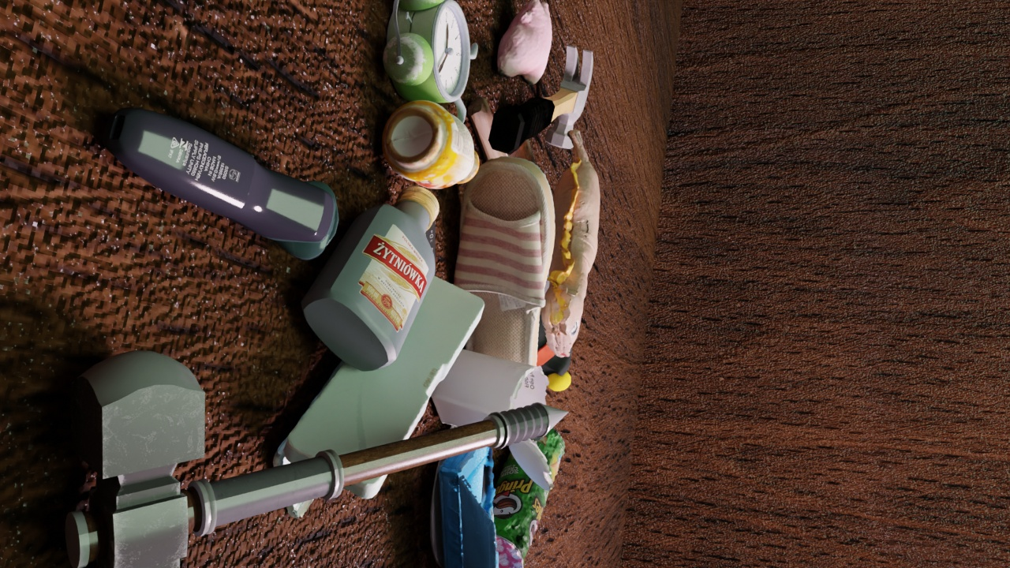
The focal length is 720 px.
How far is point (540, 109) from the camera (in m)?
0.816
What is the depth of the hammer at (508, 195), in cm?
85.9
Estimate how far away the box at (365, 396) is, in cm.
53.9
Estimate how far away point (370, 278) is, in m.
0.505
